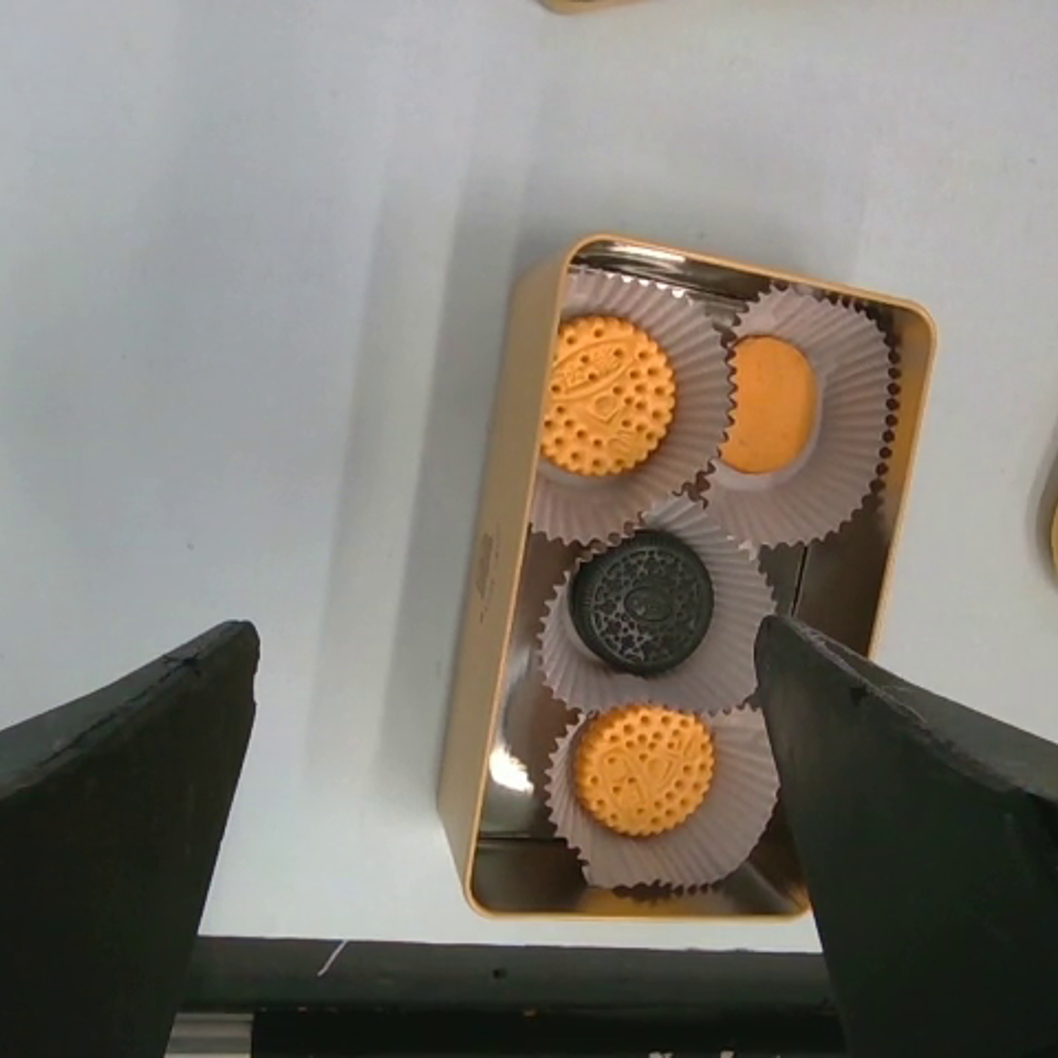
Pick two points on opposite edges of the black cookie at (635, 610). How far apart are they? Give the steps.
True size ≈ 4.5 cm
Edges: (582, 641), (705, 572)
Size in pixels = √((705 - 582)² + (641 - 572)²) = 141 px
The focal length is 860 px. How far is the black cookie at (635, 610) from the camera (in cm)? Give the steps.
Depth = focal length × true size / size in pixels = 860 × 4.5 / 141 = 27.4 cm
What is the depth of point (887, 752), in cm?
9.8
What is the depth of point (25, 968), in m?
0.079
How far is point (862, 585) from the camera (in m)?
0.260
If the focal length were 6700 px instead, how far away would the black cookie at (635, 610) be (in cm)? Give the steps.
Depth = focal length × true size / size in pixels = 6700 × 4.5 / 141 = 213.8 cm
